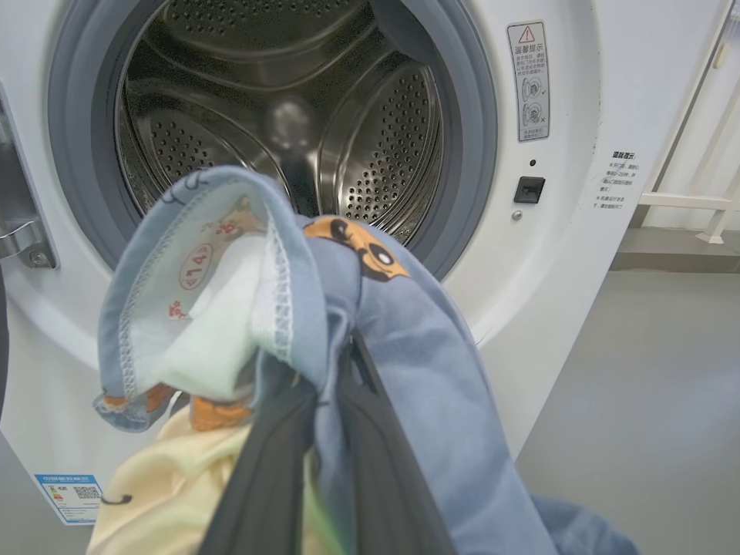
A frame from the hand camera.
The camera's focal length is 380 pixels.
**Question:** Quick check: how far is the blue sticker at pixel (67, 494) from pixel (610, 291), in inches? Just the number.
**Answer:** 47.7

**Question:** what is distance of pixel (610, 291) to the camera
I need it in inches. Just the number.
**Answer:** 41.9

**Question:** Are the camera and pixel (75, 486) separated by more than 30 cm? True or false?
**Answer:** True

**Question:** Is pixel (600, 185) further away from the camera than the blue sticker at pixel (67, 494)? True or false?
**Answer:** False

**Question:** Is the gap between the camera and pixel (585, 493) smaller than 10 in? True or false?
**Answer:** False

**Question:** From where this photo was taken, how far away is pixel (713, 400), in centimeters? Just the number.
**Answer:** 76.1

